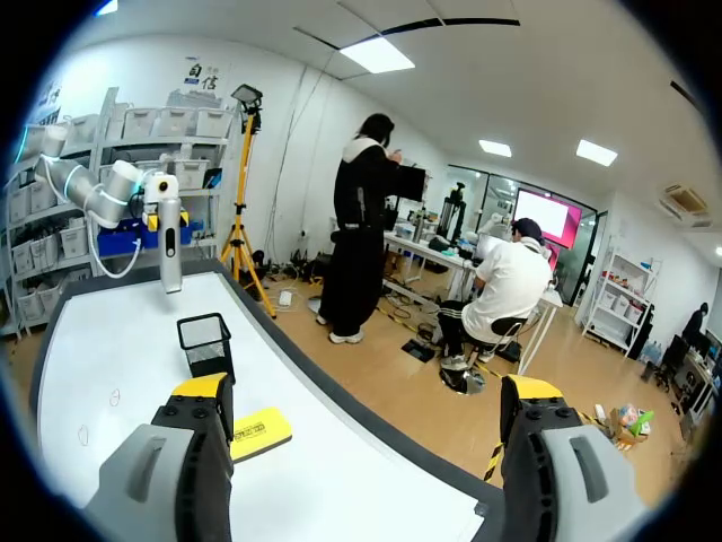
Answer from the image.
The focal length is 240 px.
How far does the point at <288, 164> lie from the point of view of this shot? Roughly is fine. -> Around 2.4m.
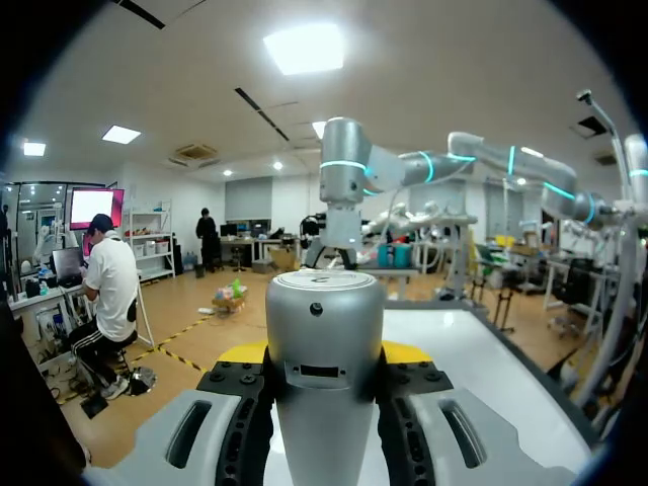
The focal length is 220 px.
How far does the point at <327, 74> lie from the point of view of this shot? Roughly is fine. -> Around 1.6m.
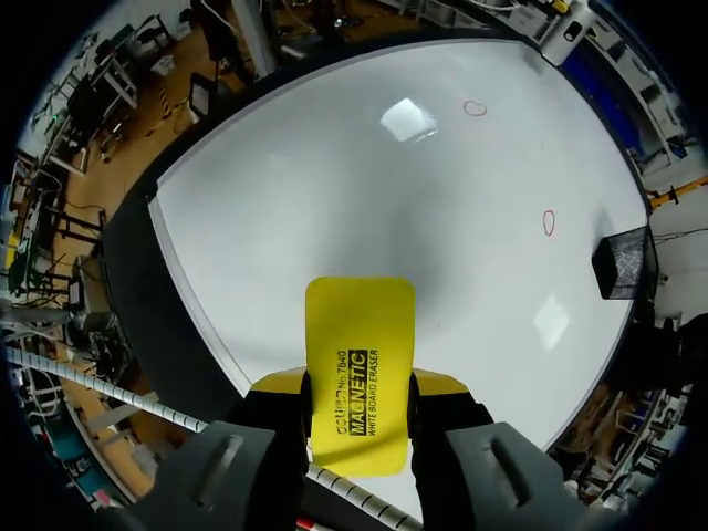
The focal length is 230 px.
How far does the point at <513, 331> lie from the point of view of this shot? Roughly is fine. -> Around 0.2m.
